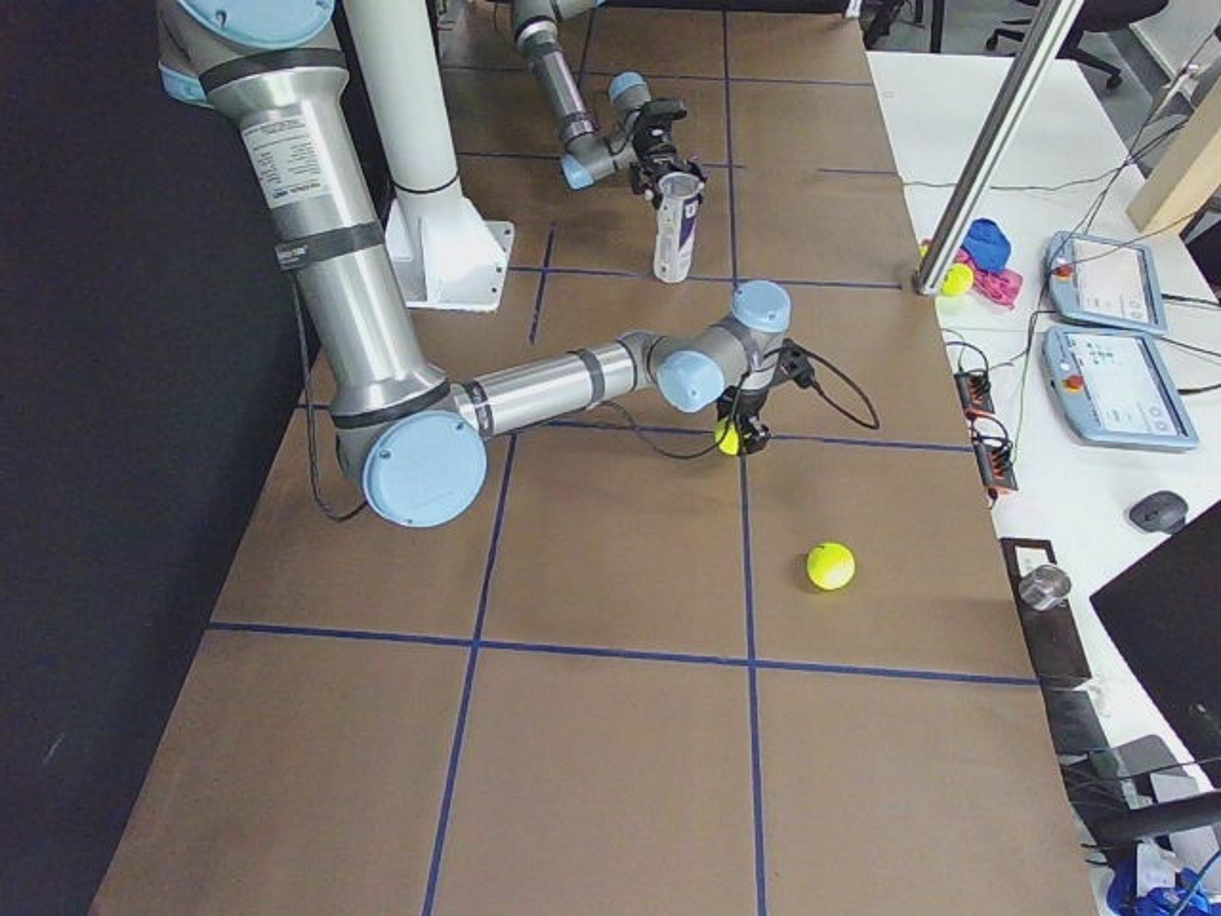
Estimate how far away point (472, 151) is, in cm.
172.1
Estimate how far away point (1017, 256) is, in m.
1.659
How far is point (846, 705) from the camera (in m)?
0.972
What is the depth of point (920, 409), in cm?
126.9
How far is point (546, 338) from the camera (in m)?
1.368
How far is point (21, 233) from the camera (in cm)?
73.9
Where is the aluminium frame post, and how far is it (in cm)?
(1050, 33), 101.9 cm
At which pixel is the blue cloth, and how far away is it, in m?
(989, 247), 1.648 m
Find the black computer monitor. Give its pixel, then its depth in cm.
(1164, 613), 88.2 cm
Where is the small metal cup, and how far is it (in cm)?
(1048, 586), 108.3 cm
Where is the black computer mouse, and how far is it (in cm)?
(1164, 512), 123.0 cm
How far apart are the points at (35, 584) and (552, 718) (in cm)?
64.1
